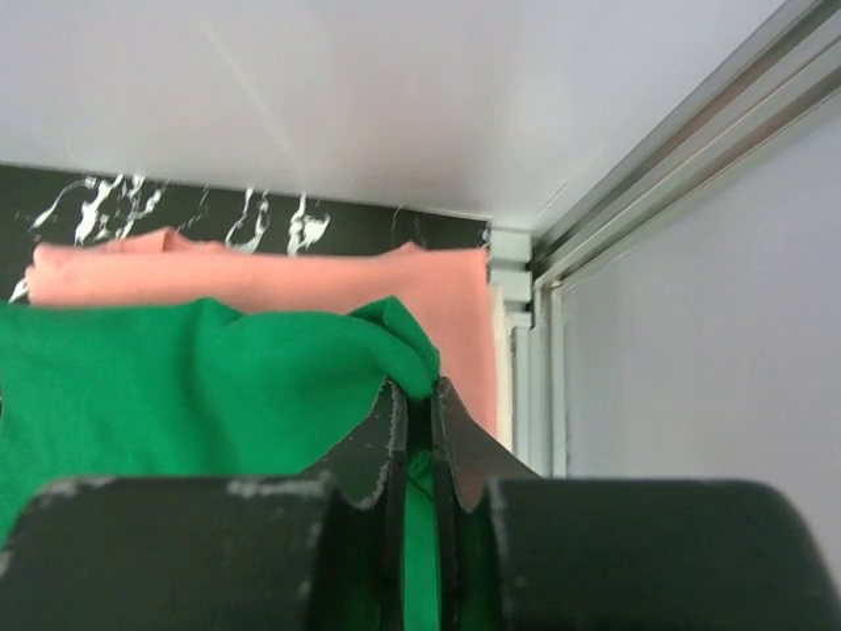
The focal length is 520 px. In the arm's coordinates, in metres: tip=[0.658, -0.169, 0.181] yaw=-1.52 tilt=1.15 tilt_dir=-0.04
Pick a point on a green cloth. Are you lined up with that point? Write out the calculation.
Green cloth: pixel (197, 388)
Where the gripper would land if it went straight down: (419, 388)
Error right in the picture ~ -0.081 m
Error up in the picture ~ 0.010 m
Picture right, in the arm's axes = (cos(yaw), sin(yaw)) = (cos(-1.52), sin(-1.52)) = (0.051, -0.999)
Picture up, in the arm's axes = (-sin(yaw), cos(yaw)) = (0.999, 0.051)
Move = error right * picture right + error up * picture up = -0.081 * (0.051, -0.999) + 0.010 * (0.999, 0.051) = (0.006, 0.081) m
New position = tip + move = (0.658, -0.169) + (0.006, 0.081) = (0.664, -0.088) m
Length of the move = sqrt(0.006**2 + 0.081**2) = 0.081 m
Lined up (within 0.02 m)? 0.081 >= 0.02, so no
